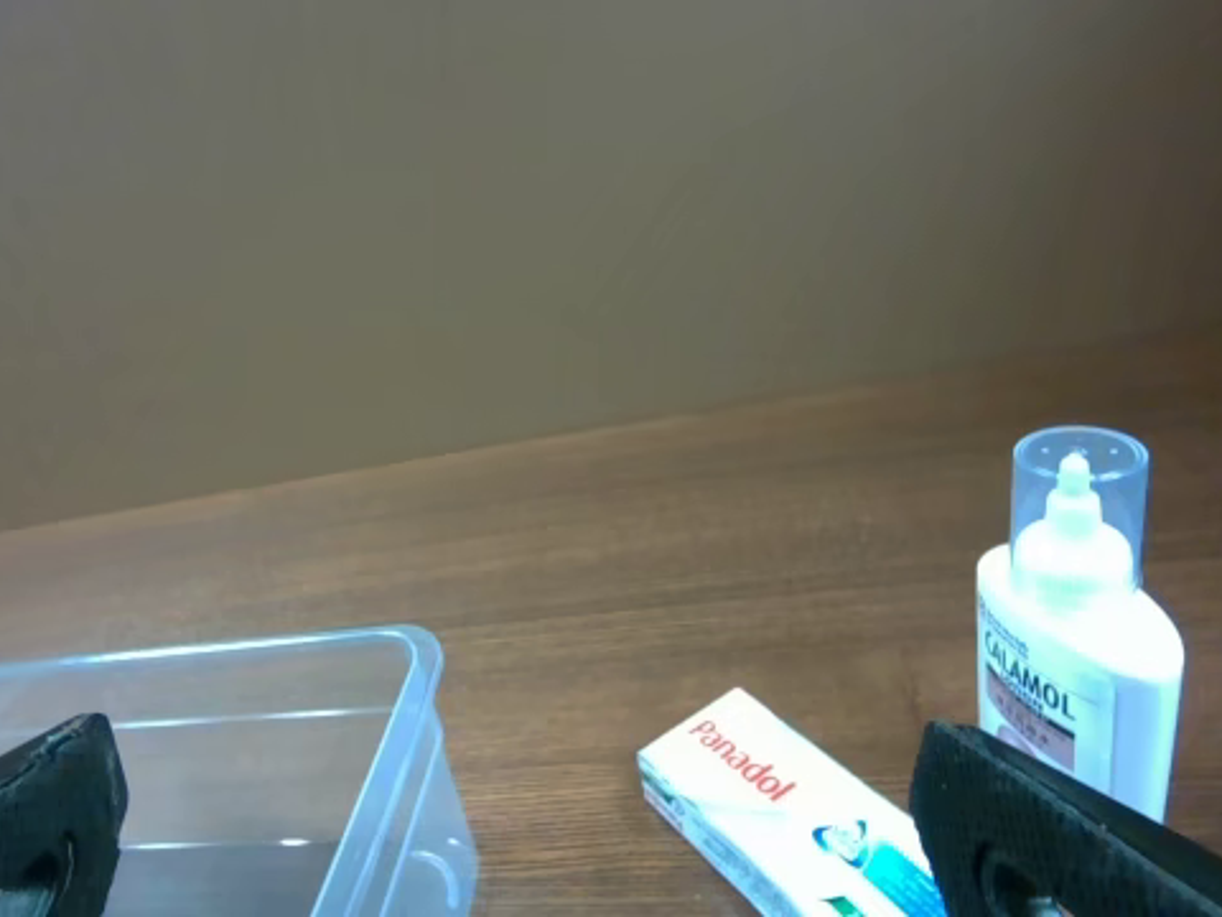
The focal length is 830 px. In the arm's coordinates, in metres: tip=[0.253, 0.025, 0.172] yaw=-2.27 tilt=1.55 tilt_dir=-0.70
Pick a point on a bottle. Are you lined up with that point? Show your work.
Bottle: at (1083, 653)
Where the gripper would land if lowered straight down: below the image
Offset right in the image ≈ 0.121 m
Offset up in the image ≈ 0.098 m
Image right, in the arm's axes = (cos(yaw), sin(yaw)) = (cos(-2.27), sin(-2.27)) = (-0.644, -0.765)
Image up, in the arm's axes = (-sin(yaw), cos(yaw)) = (0.765, -0.644)
Move = offset right * image right + offset up * image up = 0.121 * (-0.644, -0.765) + 0.098 * (0.765, -0.644) = (-0.003, -0.156) m
Target = tip + move = (0.253, 0.025) + (-0.003, -0.156) = (0.250, -0.131) m
Distance to move = sqrt((-0.003)^2 + (-0.156)^2) = 0.156 m
Lined up (within 0.02 m)? 0.156 >= 0.02, so no
